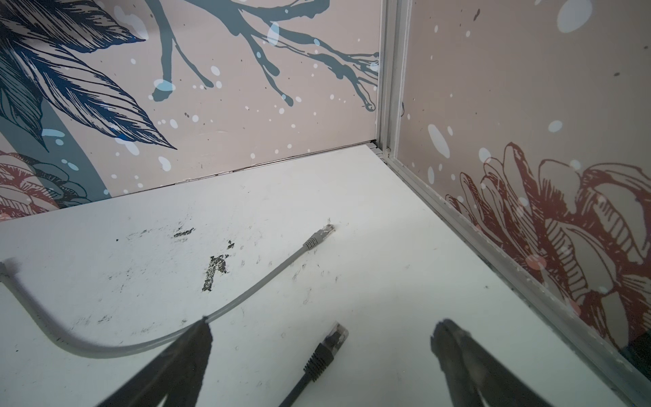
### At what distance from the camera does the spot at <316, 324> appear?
Somewhere near 207 mm.

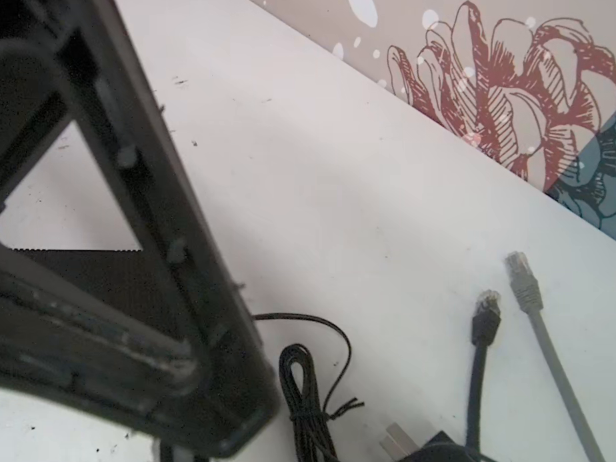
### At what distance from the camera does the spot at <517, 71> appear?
Somewhere near 515 mm.

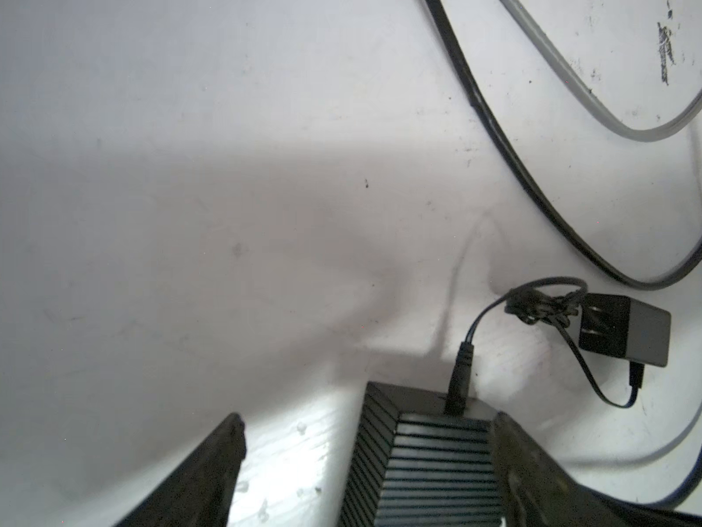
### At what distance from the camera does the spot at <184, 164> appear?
Somewhere near 108 mm.

